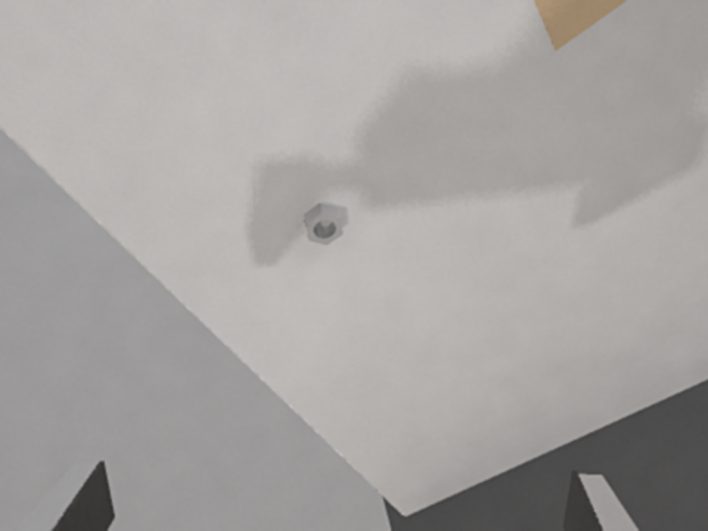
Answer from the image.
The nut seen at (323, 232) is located 10.5 cm from the end effector's fingertips.
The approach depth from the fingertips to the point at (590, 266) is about 14.5 cm.
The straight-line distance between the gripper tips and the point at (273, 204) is 10.8 cm.
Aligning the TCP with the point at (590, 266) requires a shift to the right.
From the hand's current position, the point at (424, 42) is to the right.
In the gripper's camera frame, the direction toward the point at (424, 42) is up.
